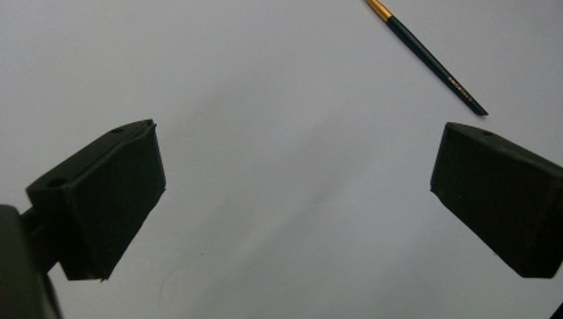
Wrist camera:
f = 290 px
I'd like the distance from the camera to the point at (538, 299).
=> 16.5 centimetres
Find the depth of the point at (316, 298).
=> 16.9 centimetres
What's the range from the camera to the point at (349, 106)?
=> 21.6 centimetres
